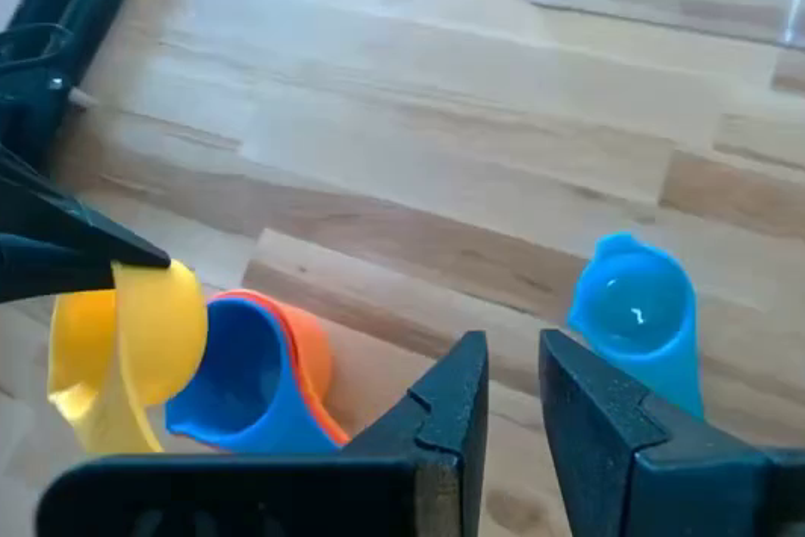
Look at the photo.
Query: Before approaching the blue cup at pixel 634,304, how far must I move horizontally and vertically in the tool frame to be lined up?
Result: Move 7.9 cm right and 5.8 cm down.
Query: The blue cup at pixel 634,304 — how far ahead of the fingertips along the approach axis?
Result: The blue cup at pixel 634,304 is 14.8 cm ahead.
